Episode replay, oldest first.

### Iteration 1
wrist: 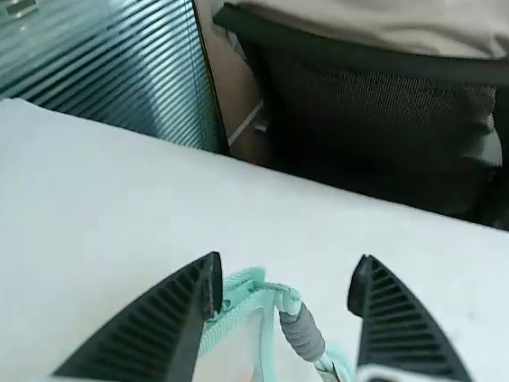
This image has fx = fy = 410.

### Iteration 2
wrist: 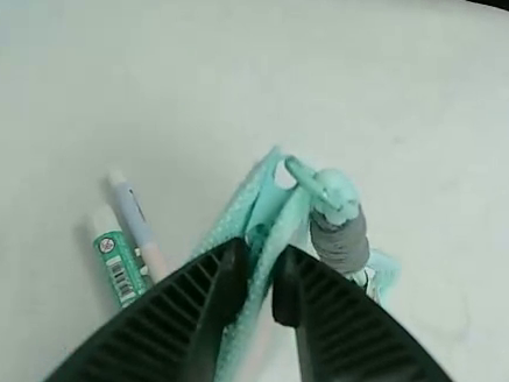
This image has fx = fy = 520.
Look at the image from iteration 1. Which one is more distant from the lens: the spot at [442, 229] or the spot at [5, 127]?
the spot at [5, 127]
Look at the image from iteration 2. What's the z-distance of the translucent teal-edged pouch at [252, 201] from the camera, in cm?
around 15.3 cm
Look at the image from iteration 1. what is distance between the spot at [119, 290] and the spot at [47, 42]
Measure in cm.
around 58.9 cm
